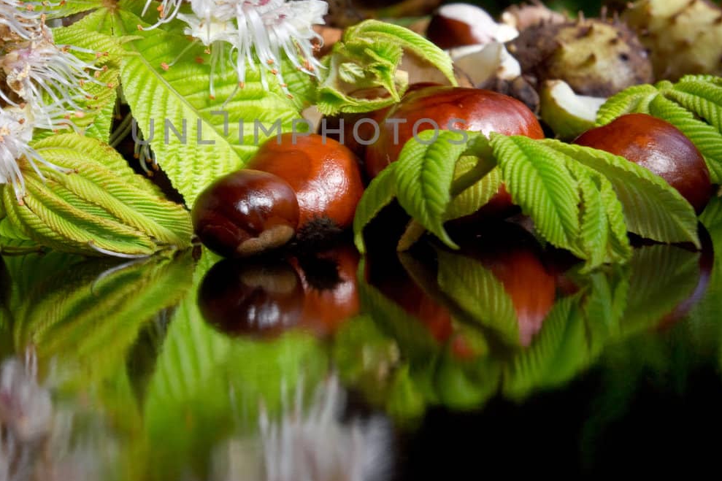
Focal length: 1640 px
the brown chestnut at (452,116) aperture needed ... 30mm
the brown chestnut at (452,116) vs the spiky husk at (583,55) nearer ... the brown chestnut
